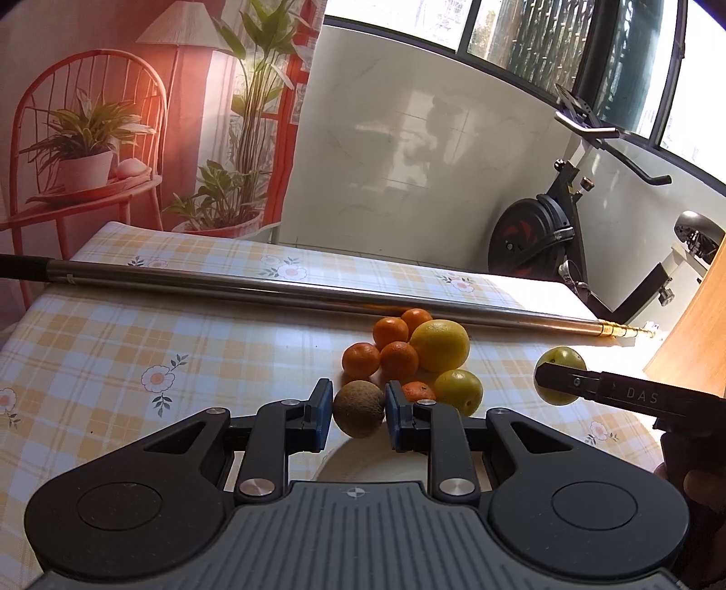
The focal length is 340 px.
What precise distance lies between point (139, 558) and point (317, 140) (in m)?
1.401

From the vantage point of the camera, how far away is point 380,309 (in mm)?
388

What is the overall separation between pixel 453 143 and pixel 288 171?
2.421 feet

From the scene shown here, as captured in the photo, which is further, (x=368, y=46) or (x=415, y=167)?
(x=415, y=167)

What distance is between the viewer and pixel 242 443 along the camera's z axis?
0.293 feet

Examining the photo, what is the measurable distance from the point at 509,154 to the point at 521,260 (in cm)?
53.8

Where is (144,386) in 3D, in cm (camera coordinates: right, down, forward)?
(-18.1, 6.8, 24.3)

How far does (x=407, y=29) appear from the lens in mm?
1101

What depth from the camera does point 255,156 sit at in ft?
3.130

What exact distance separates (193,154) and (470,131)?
3.738ft

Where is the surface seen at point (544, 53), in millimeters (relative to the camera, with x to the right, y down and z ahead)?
(997, -1350, 1216)

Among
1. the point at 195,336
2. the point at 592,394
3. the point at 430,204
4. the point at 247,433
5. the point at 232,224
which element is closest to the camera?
the point at 247,433

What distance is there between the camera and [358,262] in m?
0.506

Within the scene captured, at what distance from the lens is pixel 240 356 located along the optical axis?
30.2 centimetres

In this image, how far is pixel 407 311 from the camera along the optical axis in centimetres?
37.5

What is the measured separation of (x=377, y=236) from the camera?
1562 mm

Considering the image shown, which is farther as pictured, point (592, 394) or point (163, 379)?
point (163, 379)
